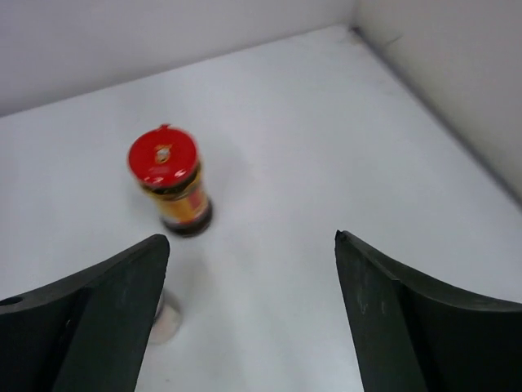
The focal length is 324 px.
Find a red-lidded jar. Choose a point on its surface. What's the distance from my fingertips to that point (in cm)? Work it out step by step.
Where the fingertips would meet: pixel (251, 239), depth ≈ 14.9 cm
Red-lidded jar: pixel (167, 192), depth ≈ 30.3 cm
Ahead = object depth - fingertip depth = 30.3 - 14.9 = 15.4 cm
Right of the fingertips ≈ -8.4 cm
Down from the fingertips ≈ -2.5 cm
Total distance = √(ahead² + right² + down²) = √(15.4² + (-8.4)² + (-2.5)²) = 17.7 cm
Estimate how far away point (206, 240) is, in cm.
39.9
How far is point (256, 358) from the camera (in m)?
0.333
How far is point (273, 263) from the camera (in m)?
0.385
